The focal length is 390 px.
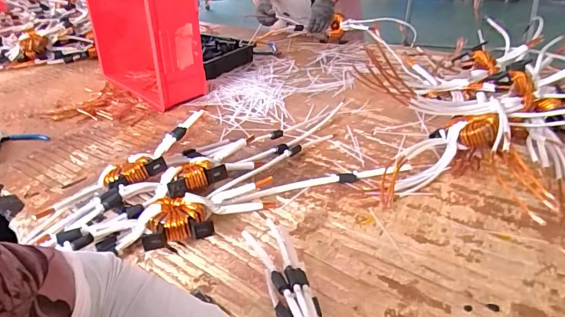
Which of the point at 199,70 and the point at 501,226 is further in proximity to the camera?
the point at 199,70

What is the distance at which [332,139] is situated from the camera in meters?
0.825

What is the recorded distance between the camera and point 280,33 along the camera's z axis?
140.8cm

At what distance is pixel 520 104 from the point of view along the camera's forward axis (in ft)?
2.438

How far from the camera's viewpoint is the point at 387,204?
25.66 inches

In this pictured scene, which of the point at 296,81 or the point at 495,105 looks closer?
the point at 495,105

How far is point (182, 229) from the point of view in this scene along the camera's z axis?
558mm

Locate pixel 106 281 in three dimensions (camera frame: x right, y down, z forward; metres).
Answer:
(-0.154, 0.108, 0.333)

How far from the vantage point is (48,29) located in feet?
4.279

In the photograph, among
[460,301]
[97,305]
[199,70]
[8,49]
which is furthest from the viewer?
[8,49]

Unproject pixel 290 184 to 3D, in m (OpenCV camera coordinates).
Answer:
(0.013, 0.046, 0.688)

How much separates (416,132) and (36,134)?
86.0cm

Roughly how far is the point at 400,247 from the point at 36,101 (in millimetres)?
1033

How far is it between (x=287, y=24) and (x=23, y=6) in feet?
3.264

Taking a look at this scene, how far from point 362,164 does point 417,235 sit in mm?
192

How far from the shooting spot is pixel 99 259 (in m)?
0.347

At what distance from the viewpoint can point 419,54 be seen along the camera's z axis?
1.248 metres

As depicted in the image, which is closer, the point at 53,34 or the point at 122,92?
the point at 122,92

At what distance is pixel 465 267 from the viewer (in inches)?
21.52

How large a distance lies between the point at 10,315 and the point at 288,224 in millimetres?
411

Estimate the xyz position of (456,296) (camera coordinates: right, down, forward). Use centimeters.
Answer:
(21.7, 17.2, 50.6)

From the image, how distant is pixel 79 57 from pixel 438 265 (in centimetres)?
134.3

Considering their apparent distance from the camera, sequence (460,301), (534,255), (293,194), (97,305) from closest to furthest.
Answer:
(97,305) → (460,301) → (534,255) → (293,194)
